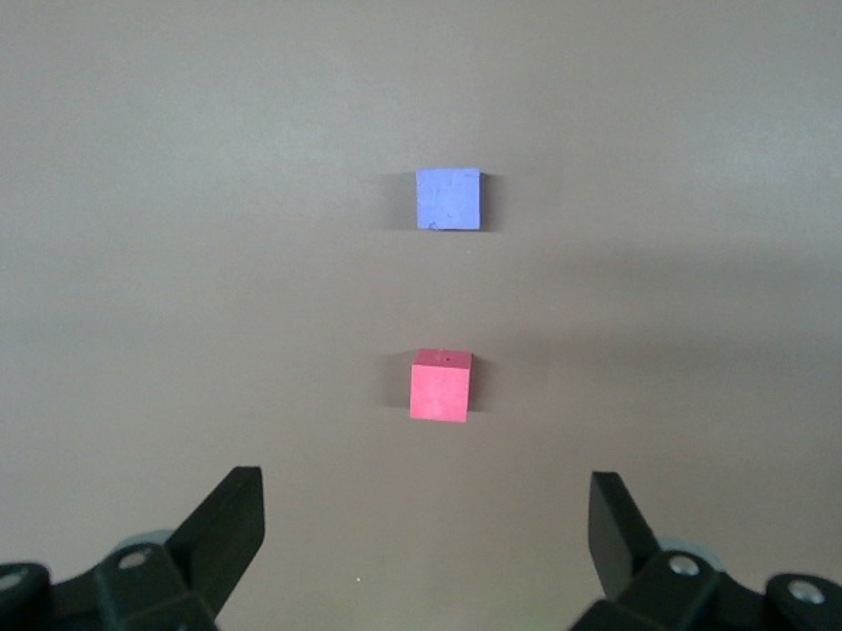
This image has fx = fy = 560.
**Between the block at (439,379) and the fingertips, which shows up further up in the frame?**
the block at (439,379)

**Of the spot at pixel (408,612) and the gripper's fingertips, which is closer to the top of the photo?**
the gripper's fingertips

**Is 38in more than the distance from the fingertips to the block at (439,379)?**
yes

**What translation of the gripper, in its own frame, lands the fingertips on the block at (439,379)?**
0.5in left, 2.5in down, 16.1in forward

